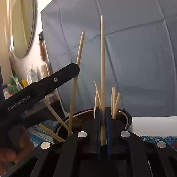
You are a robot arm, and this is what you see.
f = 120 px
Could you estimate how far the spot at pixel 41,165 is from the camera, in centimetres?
5.4
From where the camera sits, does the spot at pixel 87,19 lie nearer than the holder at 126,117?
no
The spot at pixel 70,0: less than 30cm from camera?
no
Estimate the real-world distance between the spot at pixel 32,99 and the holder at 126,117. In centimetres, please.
11.7
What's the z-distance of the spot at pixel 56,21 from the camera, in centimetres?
50.8
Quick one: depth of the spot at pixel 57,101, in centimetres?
68.4
